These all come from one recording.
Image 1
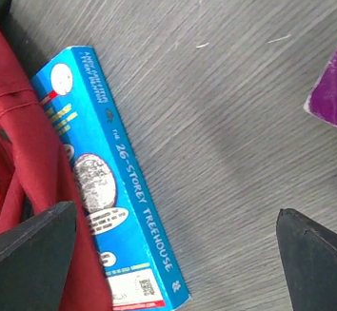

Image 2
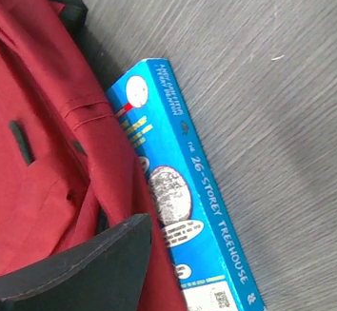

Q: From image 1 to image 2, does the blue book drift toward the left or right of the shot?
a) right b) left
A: a
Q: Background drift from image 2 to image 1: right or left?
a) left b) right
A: a
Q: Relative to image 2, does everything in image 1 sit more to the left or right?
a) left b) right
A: a
